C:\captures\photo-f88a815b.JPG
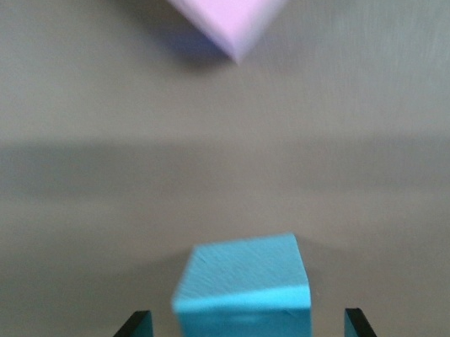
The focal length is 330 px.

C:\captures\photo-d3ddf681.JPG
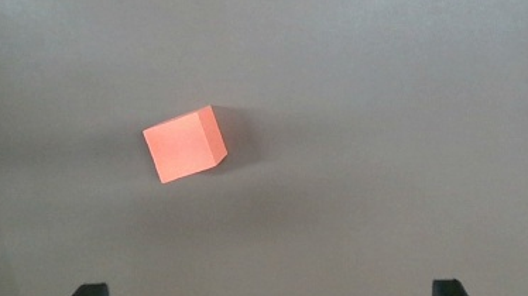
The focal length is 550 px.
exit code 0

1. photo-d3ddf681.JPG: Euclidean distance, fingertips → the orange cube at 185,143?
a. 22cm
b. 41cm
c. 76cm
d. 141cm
b
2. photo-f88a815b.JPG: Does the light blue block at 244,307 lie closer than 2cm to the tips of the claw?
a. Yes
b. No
b
